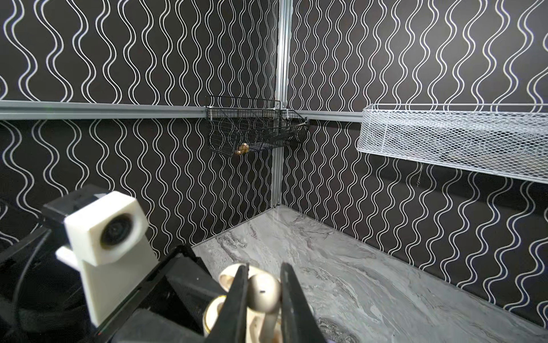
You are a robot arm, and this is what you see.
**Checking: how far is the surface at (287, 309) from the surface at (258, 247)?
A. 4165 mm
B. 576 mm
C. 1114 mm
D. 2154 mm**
B

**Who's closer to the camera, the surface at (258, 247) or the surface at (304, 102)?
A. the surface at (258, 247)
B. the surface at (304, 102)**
A

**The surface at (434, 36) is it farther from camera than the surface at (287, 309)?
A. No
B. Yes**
B

